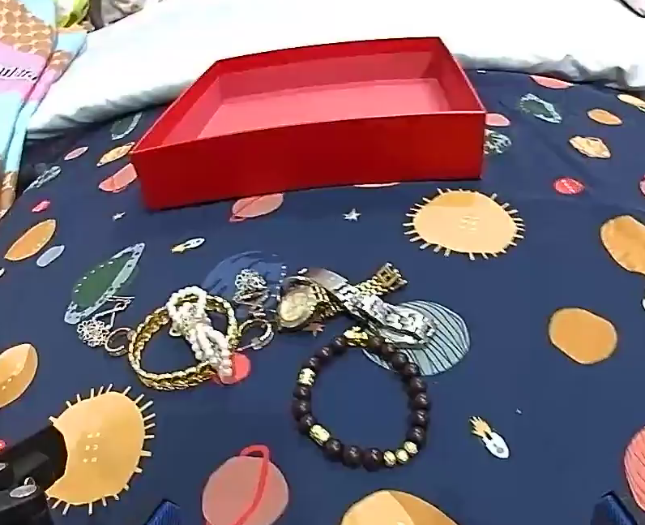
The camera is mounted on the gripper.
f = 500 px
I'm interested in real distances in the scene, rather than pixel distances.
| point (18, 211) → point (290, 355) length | 37 cm. |
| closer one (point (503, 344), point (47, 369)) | Point (503, 344). |
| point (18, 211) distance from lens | 44 cm. |
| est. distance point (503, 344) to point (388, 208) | 13 cm. |
